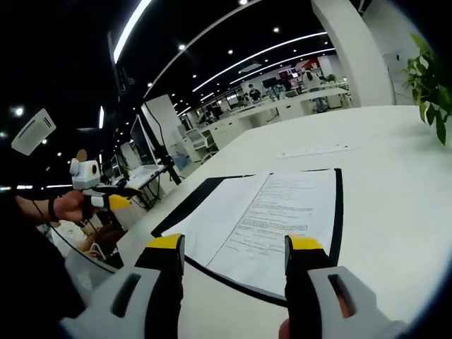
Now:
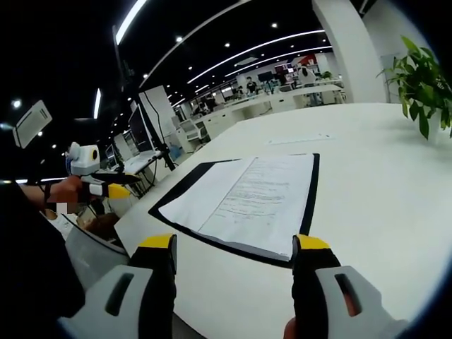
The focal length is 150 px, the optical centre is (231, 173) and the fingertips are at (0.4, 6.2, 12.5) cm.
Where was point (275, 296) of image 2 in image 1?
out of view
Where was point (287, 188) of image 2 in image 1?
[309, 215]
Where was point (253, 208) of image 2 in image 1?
[271, 241]
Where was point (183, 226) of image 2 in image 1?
[189, 257]
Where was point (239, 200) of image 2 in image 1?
[253, 230]
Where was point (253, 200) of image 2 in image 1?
[271, 231]
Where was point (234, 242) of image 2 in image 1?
[249, 285]
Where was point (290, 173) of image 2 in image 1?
[311, 194]
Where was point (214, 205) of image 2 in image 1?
[225, 234]
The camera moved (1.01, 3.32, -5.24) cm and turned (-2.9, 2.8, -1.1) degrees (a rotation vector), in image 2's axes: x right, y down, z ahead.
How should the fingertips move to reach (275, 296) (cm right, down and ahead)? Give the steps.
Match in image 1: out of view, so can't triangulate
Estimated depth: about 13.4 cm
Right of the camera: about 5.5 cm
Down from the camera: about 15.6 cm
From the fingertips = (right, down, depth) - fingertips = (5.5, 15.6, 13.4) - (0.4, 6.2, 12.5) = (5.1, 9.4, 0.9) cm
Would closing now pinch that exact spot? no
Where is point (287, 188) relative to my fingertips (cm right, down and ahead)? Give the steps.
Match in image 1: (309, 215)
Lens distortion: too large to triangulate
Estimated depth: about 29.6 cm
Right of the camera: about 11.6 cm
Down from the camera: about 3.1 cm
From the fingertips = (right, down, depth) - fingertips = (11.6, 3.1, 29.6) - (0.4, 6.2, 12.5) = (11.2, -3.1, 17.1) cm
Would closing now pinch that exact spot? no
